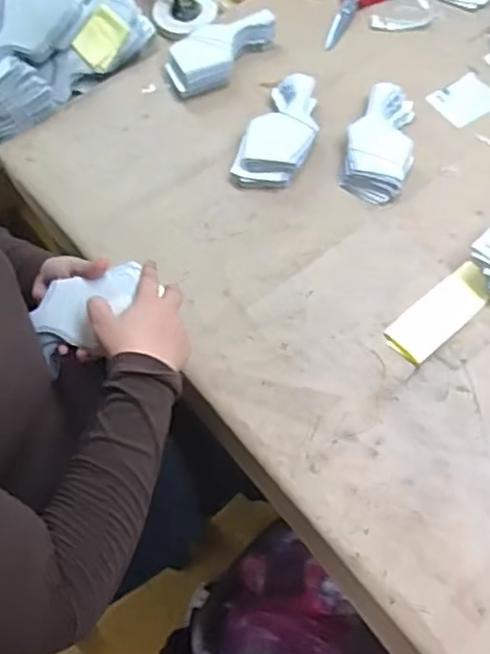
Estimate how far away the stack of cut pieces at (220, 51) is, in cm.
101.3
